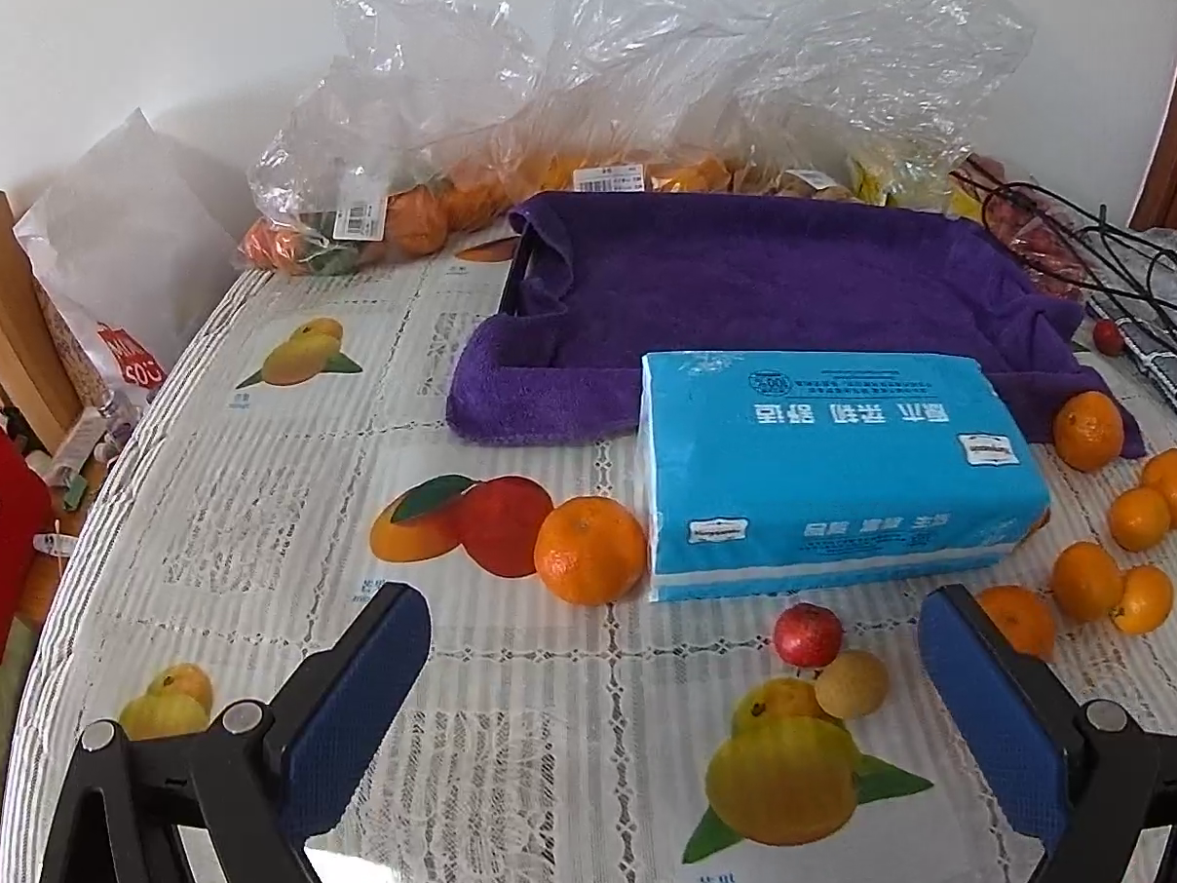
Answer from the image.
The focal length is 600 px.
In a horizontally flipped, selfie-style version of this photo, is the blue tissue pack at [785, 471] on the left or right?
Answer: Left
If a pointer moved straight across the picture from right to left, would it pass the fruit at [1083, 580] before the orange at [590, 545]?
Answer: Yes
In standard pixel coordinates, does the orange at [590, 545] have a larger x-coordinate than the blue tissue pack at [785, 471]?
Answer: No
